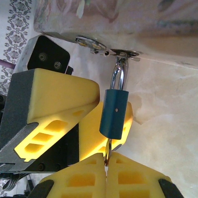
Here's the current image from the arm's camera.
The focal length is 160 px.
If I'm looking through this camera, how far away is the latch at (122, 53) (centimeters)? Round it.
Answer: Along the camera's viewing axis, the latch at (122, 53) is 8 centimeters out.
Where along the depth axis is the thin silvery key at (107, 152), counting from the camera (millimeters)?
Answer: In camera coordinates, the thin silvery key at (107, 152) has a depth of 90 millimeters.
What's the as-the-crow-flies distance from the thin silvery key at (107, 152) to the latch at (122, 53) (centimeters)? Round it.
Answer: The actual distance between the thin silvery key at (107, 152) and the latch at (122, 53) is close to 5 centimeters.
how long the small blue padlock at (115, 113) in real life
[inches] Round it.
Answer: Measured along its longest side, the small blue padlock at (115, 113) is about 2 inches.
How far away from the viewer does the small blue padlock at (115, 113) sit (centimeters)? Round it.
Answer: The distance from the camera to the small blue padlock at (115, 113) is 9 centimeters.
